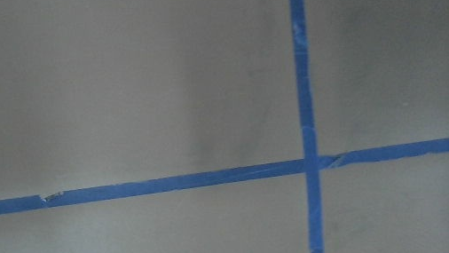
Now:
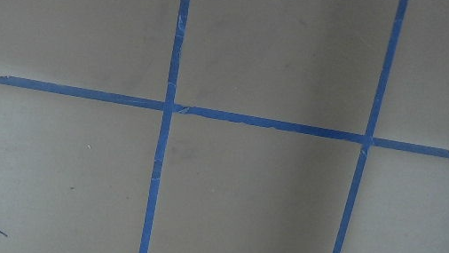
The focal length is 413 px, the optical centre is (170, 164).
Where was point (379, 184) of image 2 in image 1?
out of view
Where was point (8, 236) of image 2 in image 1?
out of view
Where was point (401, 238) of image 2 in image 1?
out of view
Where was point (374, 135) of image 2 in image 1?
out of view
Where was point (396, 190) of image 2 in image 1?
out of view
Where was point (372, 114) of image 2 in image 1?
out of view
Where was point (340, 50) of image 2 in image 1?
out of view
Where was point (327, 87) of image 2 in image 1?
out of view
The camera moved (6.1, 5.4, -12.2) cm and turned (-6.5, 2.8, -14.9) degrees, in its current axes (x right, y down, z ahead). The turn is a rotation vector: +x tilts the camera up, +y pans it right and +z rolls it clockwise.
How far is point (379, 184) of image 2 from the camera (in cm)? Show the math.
Match in image 1: out of view, so can't triangulate
Depth: about 49.6 cm
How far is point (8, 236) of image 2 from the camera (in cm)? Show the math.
Match in image 1: out of view, so can't triangulate
Depth: about 48.0 cm
